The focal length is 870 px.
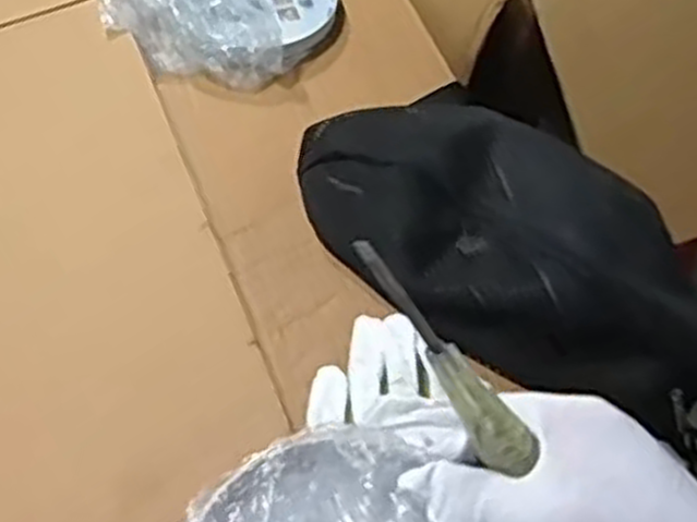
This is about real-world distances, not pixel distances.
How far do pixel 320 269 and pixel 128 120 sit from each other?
0.178 m

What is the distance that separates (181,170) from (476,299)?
0.209 m

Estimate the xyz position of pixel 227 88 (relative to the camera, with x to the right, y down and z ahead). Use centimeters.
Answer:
(-9.4, -13.4, 65.9)

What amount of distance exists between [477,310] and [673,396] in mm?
110

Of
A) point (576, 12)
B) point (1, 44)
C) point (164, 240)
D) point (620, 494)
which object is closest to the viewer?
point (620, 494)

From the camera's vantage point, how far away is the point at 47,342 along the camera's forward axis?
0.523 metres

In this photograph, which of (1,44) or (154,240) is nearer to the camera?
(154,240)

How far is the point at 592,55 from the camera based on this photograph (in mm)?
768

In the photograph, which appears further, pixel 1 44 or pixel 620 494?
pixel 1 44

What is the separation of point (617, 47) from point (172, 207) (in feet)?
1.366

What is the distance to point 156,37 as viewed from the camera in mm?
662

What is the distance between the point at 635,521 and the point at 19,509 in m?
0.310

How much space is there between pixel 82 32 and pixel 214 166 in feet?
0.532

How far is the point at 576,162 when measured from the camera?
58.4 centimetres

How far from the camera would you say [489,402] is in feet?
1.232

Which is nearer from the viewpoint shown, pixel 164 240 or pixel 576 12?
pixel 164 240

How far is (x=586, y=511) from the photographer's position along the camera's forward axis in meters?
0.362

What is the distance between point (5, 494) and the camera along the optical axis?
477 millimetres

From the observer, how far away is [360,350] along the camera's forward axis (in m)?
0.550

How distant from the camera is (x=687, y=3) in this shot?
0.724 meters

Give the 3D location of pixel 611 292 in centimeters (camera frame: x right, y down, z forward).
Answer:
(13.9, 1.5, 51.1)

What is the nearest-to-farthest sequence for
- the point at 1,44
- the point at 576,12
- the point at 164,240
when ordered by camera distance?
the point at 164,240
the point at 1,44
the point at 576,12

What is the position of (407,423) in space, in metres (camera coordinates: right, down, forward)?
(0.031, 0.091, 0.527)
